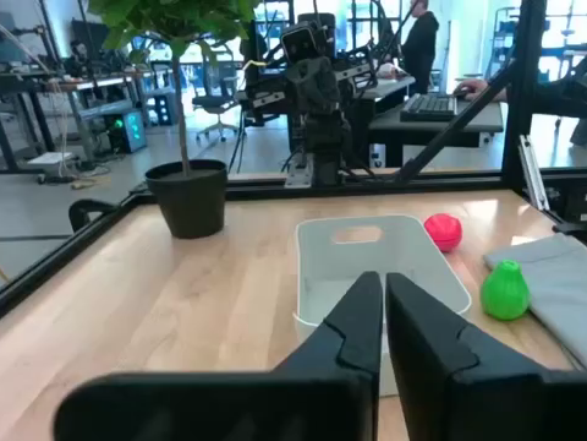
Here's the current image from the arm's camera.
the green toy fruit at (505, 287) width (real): 1.7in
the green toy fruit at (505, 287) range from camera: 15.2in
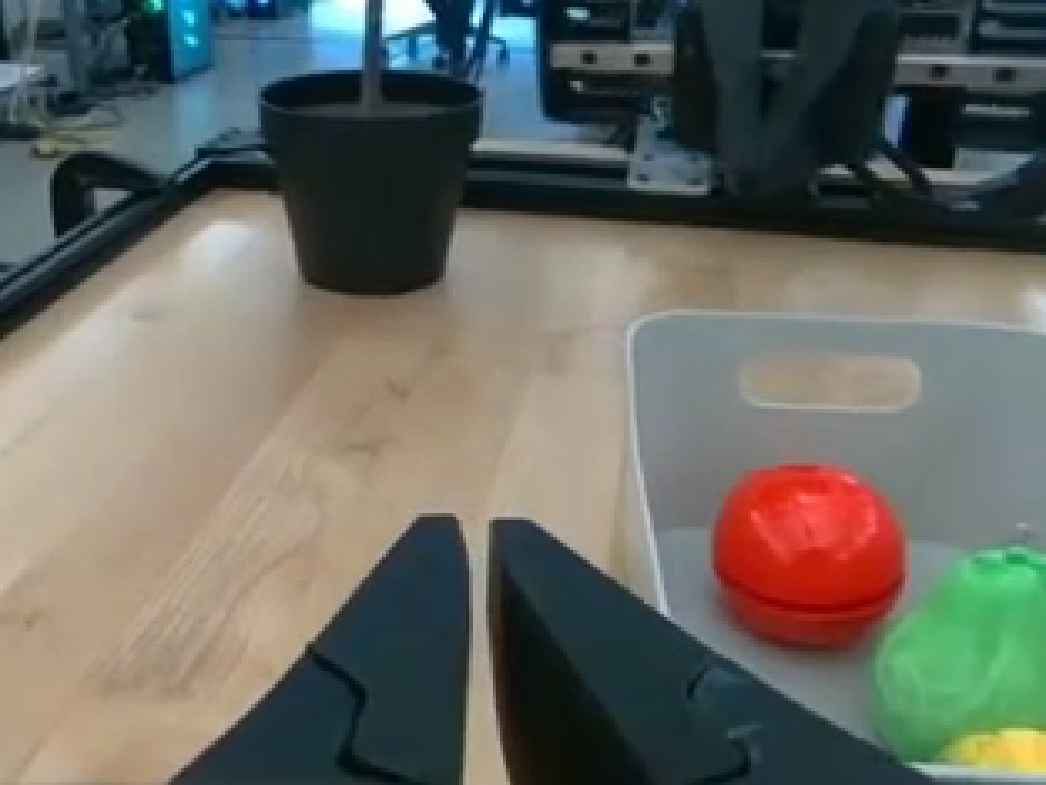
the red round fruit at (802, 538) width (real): 2.0in
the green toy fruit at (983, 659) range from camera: 9.9in
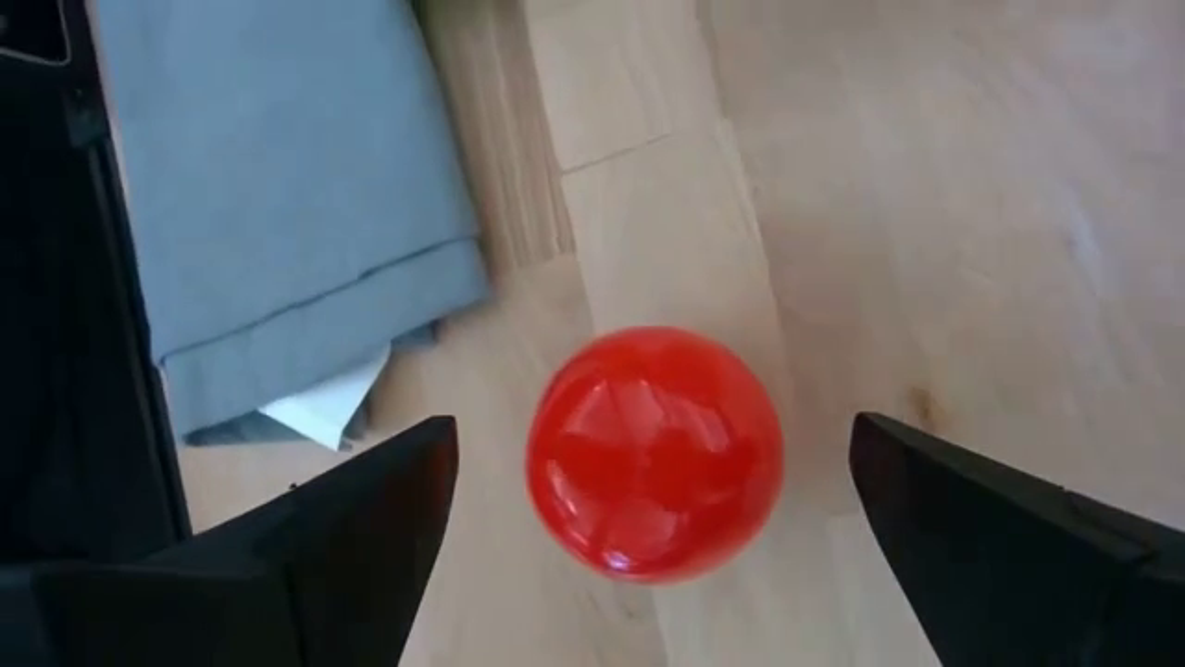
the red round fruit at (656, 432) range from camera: 4.6in
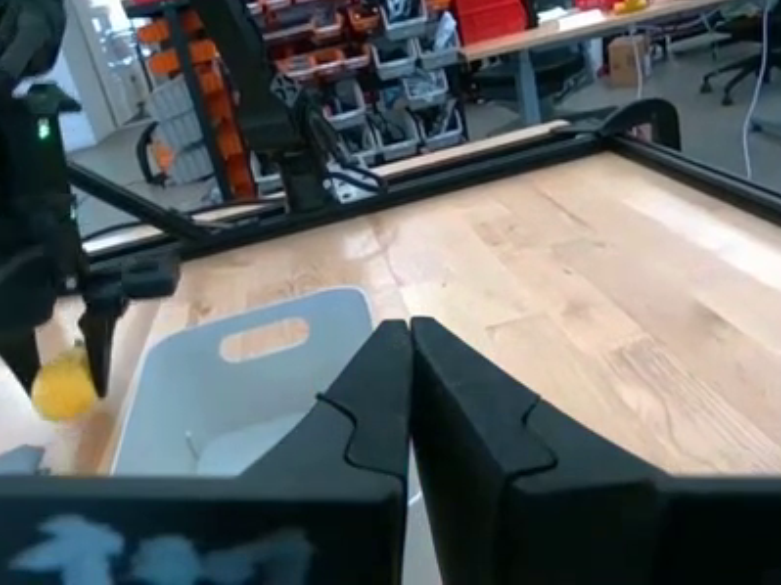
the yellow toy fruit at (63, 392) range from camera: 17.5in
